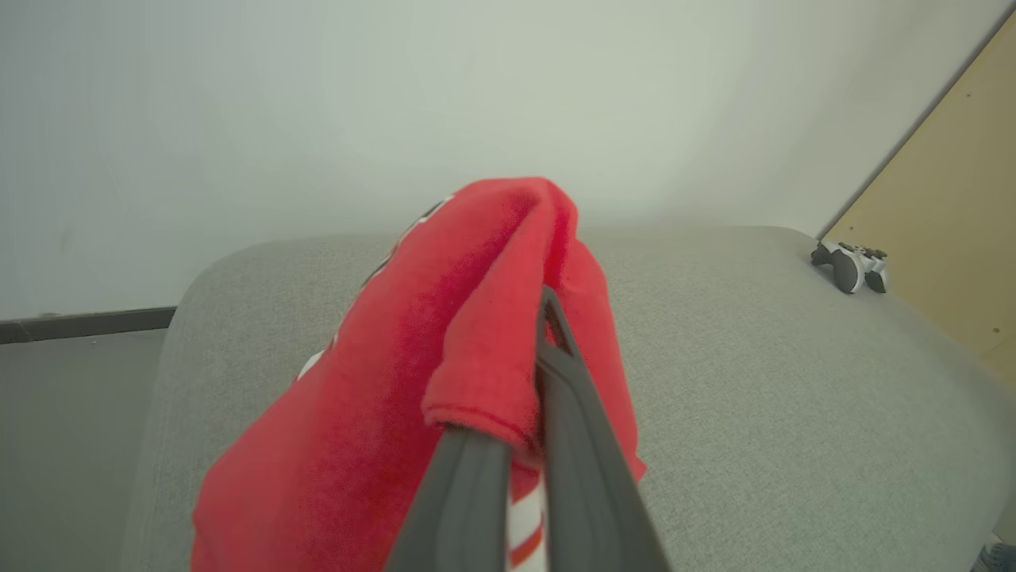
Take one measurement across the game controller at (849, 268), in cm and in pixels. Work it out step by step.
Physical span ≈ 11.5 cm
Edges: (811, 264), (886, 273)
Span in pixels = √((886 − 811)² + (273 − 264)²) = 76 px
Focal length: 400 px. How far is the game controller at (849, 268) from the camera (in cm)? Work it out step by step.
Depth = focal length × physical span / span in pixels = 400 × 11.5 / 76 = 60.5 cm
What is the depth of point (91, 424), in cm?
58.2
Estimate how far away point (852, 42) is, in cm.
62.6
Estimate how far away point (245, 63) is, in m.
0.48
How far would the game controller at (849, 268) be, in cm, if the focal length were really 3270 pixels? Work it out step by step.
Depth = focal length × physical span / span in pixels = 3270 × 11.5 / 76 = 494.8 cm
